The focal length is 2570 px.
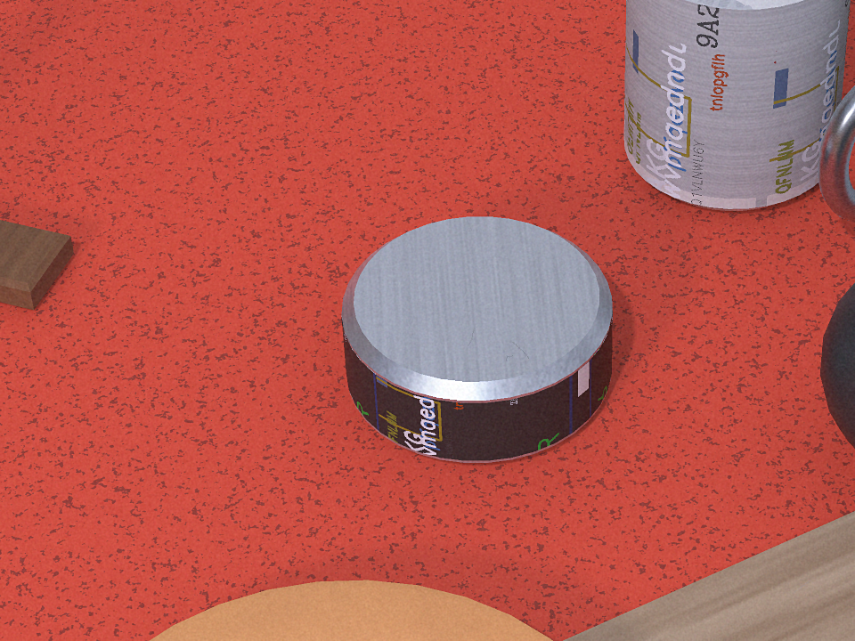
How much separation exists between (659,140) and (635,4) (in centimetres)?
4.9

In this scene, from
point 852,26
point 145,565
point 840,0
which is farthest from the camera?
point 852,26

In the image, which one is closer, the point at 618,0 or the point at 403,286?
the point at 403,286

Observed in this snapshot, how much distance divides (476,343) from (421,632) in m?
0.102

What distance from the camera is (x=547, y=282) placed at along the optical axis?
806 millimetres

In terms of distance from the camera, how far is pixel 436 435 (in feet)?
2.583

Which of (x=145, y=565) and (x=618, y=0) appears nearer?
(x=145, y=565)

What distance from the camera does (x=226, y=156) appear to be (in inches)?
36.00

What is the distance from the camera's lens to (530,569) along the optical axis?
0.765 m

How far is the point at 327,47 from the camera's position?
0.960 meters

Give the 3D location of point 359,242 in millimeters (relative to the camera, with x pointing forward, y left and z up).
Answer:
(877, 23, 27)

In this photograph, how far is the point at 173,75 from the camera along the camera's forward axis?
951 millimetres

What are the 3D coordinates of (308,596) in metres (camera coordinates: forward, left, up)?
(0.734, 0.034, -0.079)

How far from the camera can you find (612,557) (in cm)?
76.7

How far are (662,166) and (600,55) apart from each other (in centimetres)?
8.9

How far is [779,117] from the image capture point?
849 millimetres

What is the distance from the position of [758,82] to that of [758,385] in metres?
0.100

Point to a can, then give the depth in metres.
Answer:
(477, 339), 0.788 metres
